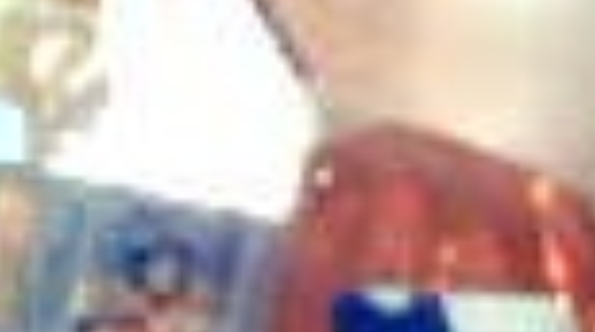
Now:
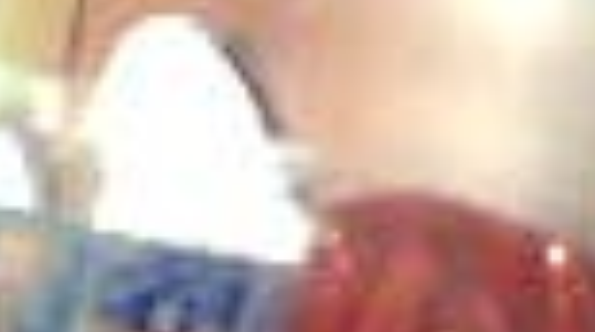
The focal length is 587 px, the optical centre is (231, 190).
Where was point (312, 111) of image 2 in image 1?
[307, 11]
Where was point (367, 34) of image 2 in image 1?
out of view
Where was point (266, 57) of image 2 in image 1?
out of view
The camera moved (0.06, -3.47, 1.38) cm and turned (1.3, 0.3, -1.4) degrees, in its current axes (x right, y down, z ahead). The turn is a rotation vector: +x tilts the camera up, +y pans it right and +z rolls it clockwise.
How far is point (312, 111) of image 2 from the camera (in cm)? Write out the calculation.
In image 1: (307, 11)
Lens distortion: too large to triangulate
Estimated depth ≈ 20.2 cm
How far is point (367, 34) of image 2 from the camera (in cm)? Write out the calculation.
In image 1: out of view, so can't triangulate
Estimated depth ≈ 18.7 cm
